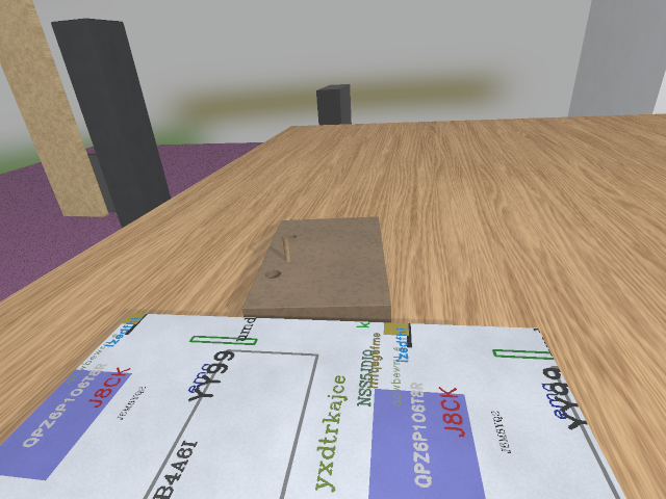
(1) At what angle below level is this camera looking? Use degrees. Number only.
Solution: 27
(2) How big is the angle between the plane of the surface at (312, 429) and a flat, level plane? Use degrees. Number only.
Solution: 0
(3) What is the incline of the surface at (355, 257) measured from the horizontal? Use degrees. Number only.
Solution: 0
